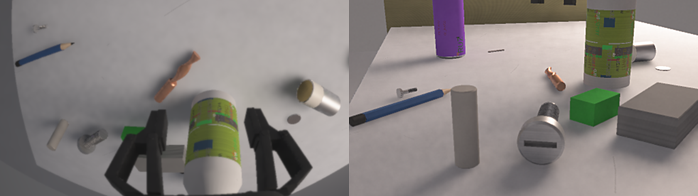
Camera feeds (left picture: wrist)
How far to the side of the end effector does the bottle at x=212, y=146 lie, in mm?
10 mm to the right.
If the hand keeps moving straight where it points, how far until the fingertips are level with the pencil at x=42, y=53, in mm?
Around 111 mm.
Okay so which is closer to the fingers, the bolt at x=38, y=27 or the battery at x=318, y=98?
The battery.
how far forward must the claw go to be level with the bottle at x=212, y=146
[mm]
Around 15 mm.
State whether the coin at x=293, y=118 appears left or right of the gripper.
Right.
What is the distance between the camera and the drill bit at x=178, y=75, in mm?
Around 248 mm.
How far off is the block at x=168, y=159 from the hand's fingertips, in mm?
Around 219 mm.
